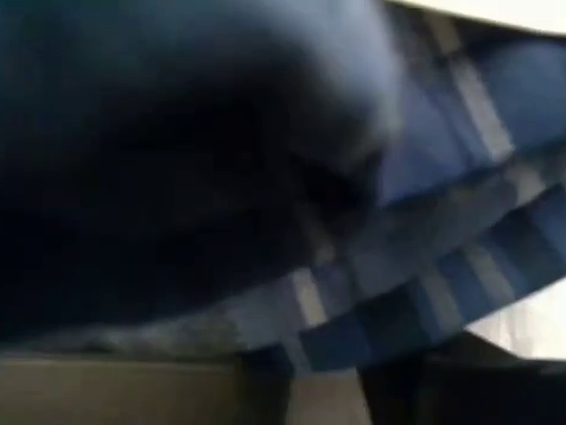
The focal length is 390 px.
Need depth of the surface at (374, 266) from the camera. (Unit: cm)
That's 7.7 cm.
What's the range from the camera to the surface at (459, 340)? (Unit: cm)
Its depth is about 6.4 cm.
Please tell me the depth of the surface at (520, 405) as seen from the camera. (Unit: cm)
Its depth is about 3.8 cm.
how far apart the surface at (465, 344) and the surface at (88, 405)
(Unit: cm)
Around 5.5 cm.
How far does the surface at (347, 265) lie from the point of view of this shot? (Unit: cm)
Estimated at 7.6 cm.
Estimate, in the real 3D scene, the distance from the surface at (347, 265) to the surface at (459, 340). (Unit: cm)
~2.3 cm
